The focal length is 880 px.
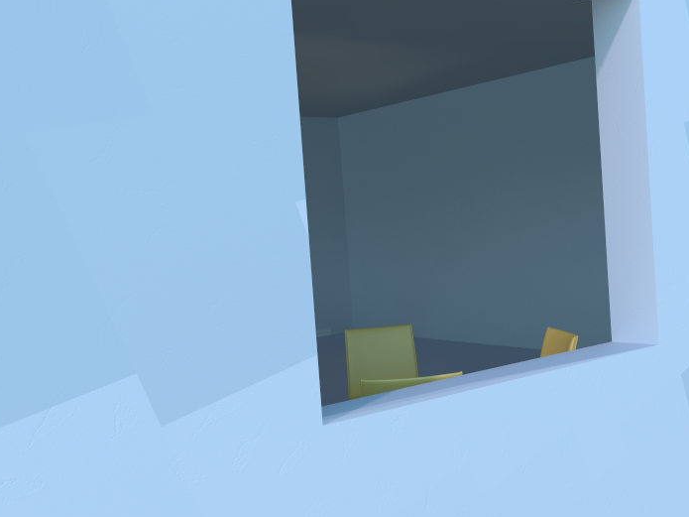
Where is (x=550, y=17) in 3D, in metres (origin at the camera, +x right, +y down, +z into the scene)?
(1.36, -1.59, 5.80)

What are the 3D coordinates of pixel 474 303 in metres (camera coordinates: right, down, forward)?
(1.27, 0.44, 8.54)

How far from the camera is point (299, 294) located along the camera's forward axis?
2186mm

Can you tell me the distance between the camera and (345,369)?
7.55 metres

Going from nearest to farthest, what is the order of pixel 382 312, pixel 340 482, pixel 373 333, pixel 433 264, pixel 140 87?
pixel 140 87
pixel 340 482
pixel 373 333
pixel 433 264
pixel 382 312

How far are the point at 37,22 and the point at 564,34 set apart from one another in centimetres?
520

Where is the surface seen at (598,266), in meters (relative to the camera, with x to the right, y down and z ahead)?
(2.11, 0.07, 7.24)

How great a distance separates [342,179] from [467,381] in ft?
25.3

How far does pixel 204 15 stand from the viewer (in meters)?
2.04

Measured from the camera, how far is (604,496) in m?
2.90

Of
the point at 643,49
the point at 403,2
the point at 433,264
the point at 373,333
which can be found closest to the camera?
the point at 643,49

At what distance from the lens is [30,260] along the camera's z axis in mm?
1794

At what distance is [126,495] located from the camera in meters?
1.91

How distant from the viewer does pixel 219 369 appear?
205 cm

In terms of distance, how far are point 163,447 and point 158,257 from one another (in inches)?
16.6

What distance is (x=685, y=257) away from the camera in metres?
3.22

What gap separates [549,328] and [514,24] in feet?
9.17

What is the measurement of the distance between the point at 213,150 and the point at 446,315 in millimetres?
7035

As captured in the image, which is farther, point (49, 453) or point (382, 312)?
point (382, 312)

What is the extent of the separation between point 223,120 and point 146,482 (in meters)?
0.84

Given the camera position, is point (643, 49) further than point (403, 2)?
No

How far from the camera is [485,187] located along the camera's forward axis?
829 centimetres

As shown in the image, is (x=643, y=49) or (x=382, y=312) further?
(x=382, y=312)
